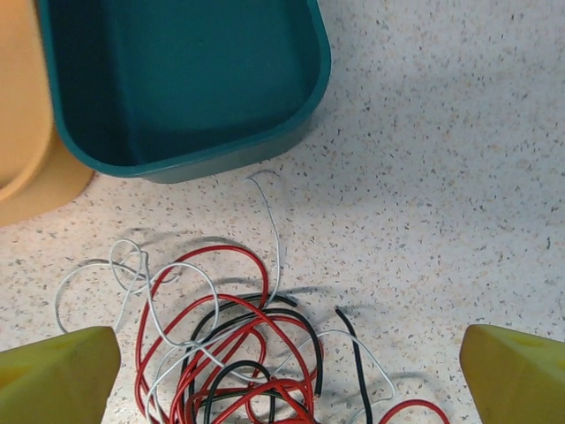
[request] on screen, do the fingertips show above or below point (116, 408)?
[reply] above
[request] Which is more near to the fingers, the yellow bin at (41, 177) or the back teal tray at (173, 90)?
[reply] yellow bin
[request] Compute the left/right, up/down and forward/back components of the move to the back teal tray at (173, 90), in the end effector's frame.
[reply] left by 0.087 m; up by 0.041 m; forward by 0.212 m
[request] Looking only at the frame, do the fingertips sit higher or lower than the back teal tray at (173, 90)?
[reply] lower
